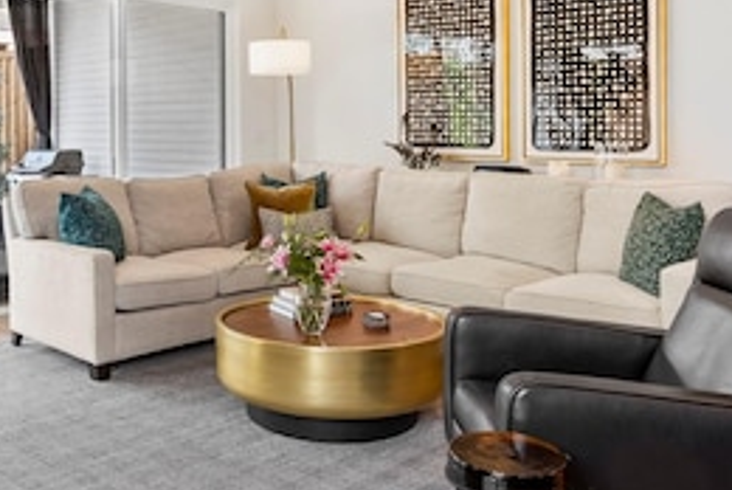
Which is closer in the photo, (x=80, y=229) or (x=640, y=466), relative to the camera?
(x=640, y=466)

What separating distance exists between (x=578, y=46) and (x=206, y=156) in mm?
2957

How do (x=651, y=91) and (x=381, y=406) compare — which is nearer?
(x=381, y=406)

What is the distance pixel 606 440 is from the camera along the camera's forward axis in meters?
2.05

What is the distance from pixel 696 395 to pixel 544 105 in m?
3.63

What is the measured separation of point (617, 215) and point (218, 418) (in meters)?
2.31

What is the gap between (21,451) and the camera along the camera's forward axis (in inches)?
120

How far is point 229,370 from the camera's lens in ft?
11.1

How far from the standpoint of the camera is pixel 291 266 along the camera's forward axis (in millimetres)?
3390

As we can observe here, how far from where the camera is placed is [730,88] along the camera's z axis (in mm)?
4928

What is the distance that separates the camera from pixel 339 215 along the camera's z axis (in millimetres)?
5429

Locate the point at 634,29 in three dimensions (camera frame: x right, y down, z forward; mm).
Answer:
(1533, -1289, 5107)

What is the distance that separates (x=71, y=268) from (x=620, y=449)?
2731mm

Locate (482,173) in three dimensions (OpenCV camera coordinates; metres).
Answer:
(0.66, -0.45, 5.13)

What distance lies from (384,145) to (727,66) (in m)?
2.30

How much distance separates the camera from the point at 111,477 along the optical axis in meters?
2.91

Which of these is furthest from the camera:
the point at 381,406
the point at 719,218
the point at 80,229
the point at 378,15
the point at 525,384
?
the point at 378,15

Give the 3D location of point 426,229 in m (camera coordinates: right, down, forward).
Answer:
(0.33, -0.12, 5.18)

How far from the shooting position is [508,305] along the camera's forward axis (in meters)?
4.18

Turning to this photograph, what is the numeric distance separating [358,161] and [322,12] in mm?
1266

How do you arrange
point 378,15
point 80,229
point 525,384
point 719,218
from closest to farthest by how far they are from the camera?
point 525,384, point 719,218, point 80,229, point 378,15

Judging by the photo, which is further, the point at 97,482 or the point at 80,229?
the point at 80,229

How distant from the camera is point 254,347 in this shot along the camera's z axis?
3.26 m
